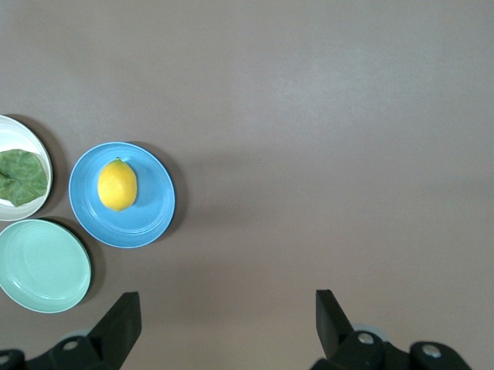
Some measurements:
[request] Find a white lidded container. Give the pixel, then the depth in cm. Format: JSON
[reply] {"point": null, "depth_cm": null}
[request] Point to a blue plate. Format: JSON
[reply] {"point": [154, 216]}
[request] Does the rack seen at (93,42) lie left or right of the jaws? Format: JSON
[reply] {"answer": null}
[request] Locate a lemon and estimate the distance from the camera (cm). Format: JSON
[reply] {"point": [117, 185], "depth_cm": 49.2}
